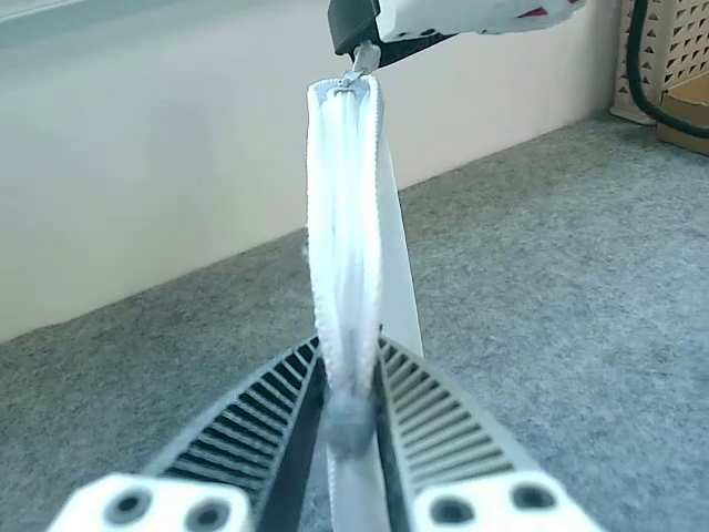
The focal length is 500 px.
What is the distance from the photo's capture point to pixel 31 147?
387 mm

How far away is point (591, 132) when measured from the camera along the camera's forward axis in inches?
22.09

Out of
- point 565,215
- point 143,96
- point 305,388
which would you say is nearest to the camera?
point 305,388

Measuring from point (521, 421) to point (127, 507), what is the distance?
265mm

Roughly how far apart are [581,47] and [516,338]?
14.53 inches

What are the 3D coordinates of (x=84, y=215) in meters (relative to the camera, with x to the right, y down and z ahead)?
(-0.231, -0.044, 0.431)

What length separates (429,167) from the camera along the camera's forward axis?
54.7cm

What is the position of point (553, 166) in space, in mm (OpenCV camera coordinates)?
(205, -103, 516)

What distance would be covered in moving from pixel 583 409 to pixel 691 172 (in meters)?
0.30

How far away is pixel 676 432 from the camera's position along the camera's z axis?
0.900 ft

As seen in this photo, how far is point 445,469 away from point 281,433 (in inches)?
1.24

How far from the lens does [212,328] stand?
0.41 m

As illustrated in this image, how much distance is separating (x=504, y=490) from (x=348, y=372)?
2.06 inches

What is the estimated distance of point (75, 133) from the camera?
0.39 meters

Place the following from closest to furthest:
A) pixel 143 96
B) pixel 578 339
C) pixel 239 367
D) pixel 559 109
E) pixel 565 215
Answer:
pixel 578 339
pixel 239 367
pixel 143 96
pixel 565 215
pixel 559 109

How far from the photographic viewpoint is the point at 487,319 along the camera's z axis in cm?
36.4

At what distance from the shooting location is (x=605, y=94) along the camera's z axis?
58.8 cm

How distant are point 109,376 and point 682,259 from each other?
0.44 metres

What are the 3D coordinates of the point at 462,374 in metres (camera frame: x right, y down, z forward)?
(0.072, 0.070, 0.331)

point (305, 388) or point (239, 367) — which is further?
point (239, 367)

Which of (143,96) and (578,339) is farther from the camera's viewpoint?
(143,96)

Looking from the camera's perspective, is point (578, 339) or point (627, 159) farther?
point (627, 159)

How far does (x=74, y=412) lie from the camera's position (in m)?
0.36
